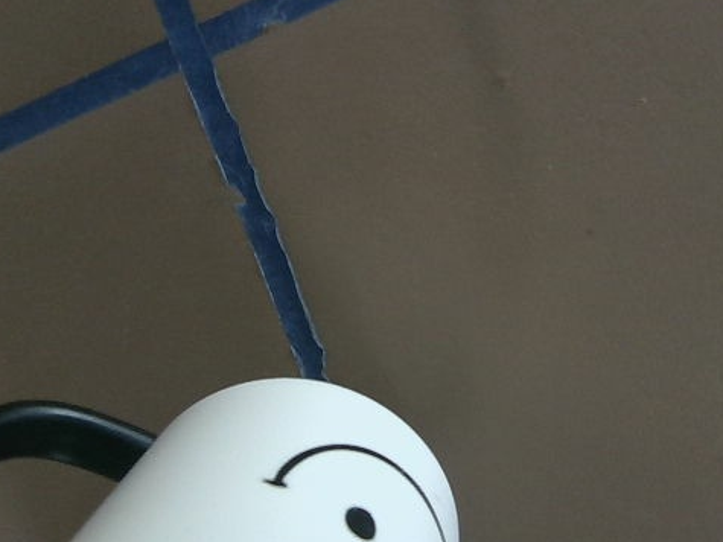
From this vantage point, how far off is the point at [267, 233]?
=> Approximately 21.5 cm.
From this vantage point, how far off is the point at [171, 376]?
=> Approximately 22.7 cm.
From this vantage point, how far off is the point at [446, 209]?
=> Approximately 20.4 cm.
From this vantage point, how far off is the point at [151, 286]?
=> Approximately 22.4 cm.
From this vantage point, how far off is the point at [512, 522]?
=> Approximately 21.2 cm.
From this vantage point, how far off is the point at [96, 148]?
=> Approximately 22.2 cm.
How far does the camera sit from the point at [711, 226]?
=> Somewhere near 19.1 cm.
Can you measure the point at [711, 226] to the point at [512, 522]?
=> Best guess: 10.5 cm.
